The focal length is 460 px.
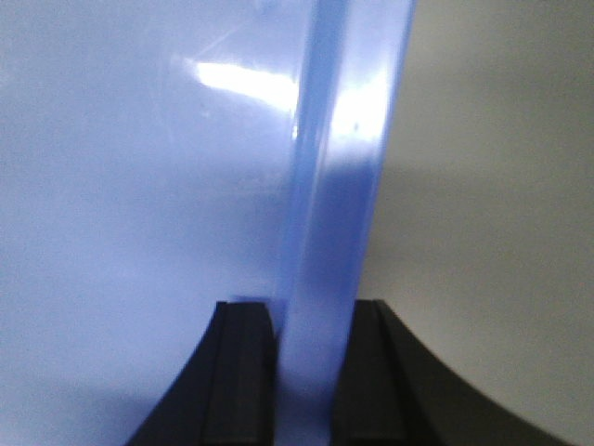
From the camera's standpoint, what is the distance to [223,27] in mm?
131

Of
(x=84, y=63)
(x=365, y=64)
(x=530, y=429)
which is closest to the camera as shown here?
(x=530, y=429)

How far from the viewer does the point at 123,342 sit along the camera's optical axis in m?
0.149

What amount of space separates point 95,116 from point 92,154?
1.2 centimetres

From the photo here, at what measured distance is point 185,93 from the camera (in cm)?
13.5

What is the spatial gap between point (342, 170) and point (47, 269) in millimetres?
109

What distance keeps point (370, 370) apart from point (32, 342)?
0.121 meters

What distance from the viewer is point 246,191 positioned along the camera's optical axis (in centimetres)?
14.0

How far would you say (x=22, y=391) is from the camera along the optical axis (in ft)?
0.498

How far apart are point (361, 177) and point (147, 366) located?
105mm

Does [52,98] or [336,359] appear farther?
[52,98]

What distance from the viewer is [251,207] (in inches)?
5.57

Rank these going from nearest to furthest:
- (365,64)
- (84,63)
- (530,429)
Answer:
(530,429) → (365,64) → (84,63)

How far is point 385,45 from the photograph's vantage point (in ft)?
0.272

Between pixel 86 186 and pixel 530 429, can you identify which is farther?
pixel 86 186

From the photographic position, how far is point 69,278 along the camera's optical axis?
0.146m

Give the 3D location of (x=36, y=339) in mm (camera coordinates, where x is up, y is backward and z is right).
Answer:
(-43, -150, -85)

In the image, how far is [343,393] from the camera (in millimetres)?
79

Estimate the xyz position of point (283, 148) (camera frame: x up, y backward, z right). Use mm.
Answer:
(18, -136, -4)

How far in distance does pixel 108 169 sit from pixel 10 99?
0.035m

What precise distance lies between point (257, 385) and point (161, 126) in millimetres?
88

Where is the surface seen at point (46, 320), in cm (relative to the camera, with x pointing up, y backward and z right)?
(-3.6, -14.8, -8.1)

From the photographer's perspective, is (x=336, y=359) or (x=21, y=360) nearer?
(x=336, y=359)
